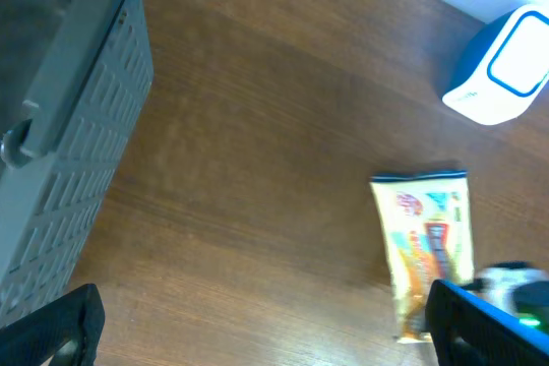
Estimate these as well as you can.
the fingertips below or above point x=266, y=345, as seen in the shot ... above
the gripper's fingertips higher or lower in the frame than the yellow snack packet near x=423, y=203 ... lower
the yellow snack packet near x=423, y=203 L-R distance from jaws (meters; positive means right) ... +0.209
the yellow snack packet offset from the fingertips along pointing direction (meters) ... 0.317
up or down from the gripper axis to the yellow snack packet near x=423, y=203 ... down
